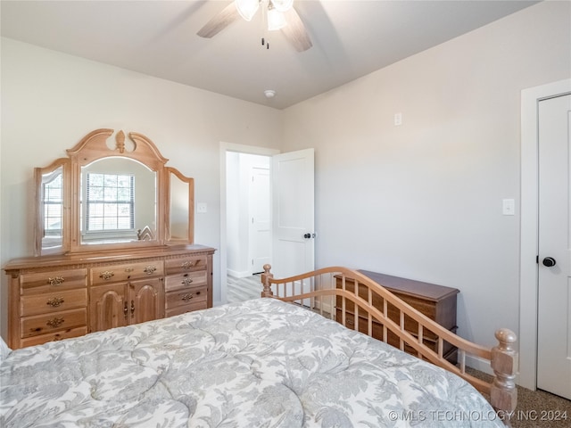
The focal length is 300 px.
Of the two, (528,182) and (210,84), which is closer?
(528,182)

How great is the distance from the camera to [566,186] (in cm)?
191

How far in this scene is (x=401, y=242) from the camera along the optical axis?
2.78m

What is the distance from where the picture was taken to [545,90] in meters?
1.97

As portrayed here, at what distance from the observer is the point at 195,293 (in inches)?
113

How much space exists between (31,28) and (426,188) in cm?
336

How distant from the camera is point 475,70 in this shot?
228 centimetres

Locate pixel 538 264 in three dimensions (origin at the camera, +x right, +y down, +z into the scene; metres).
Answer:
(1.71, 0.34, 2.03)

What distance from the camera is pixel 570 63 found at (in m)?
1.89

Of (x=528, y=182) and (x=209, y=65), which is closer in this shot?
(x=528, y=182)

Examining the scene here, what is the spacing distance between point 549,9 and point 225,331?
2825 millimetres

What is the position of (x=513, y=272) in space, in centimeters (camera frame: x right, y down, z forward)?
(162, 42, 213)

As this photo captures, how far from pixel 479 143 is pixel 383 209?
97 cm

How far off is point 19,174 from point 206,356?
2.35 metres

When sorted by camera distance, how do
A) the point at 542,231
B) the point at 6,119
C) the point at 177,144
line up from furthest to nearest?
the point at 177,144 > the point at 6,119 > the point at 542,231

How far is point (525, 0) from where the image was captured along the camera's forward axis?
1944 mm

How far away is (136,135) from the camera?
2918 millimetres

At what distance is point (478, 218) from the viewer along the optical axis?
229cm

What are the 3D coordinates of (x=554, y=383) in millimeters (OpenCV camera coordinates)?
(1769, 1118, 1966)

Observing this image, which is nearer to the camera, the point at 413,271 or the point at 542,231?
the point at 542,231

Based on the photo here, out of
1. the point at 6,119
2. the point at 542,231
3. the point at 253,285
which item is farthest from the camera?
the point at 253,285

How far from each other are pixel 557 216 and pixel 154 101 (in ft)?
11.6

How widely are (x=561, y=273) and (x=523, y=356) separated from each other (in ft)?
2.06
